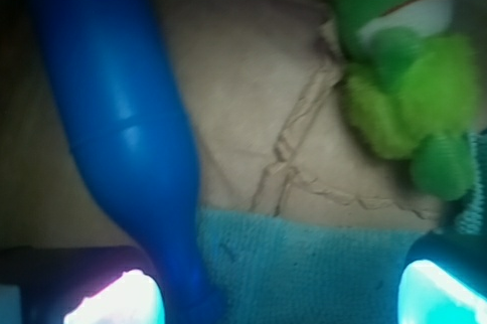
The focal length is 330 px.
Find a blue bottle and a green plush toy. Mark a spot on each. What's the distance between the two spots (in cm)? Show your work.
Blue bottle: pixel (126, 121), depth ~ 8.3 cm
Green plush toy: pixel (412, 90), depth ~ 9.1 cm
Offset in the image plane ~ 7.6 cm
Depth offset = 9.1 - 8.3 = 0.8 cm
Straight-line distance = sqrt(offset in the image plane**2 + depth offset**2) = sqrt(7.6**2 + 0.8**2) = 7.6 cm
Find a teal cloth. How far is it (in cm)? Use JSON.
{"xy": [311, 321], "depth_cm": 9.7}
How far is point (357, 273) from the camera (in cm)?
10.8
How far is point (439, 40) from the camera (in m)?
0.091
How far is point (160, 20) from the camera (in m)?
0.110
